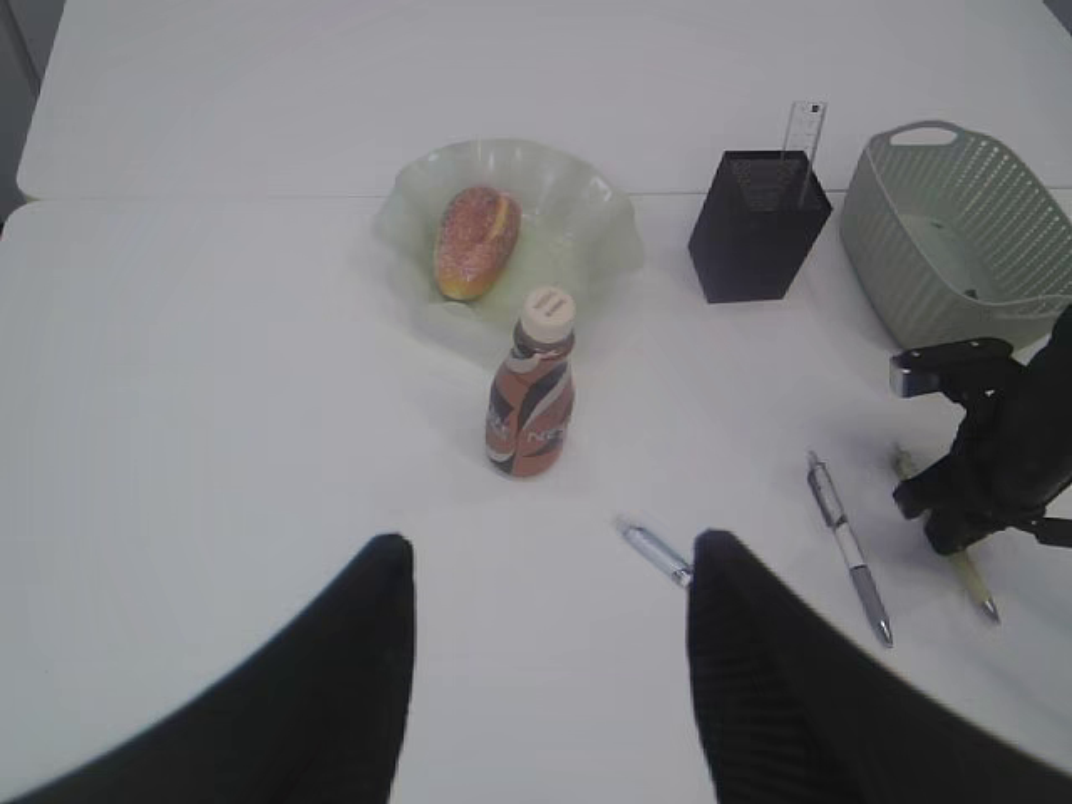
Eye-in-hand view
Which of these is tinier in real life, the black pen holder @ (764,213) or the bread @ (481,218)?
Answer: bread
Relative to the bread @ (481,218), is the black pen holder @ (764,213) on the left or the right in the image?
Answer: right
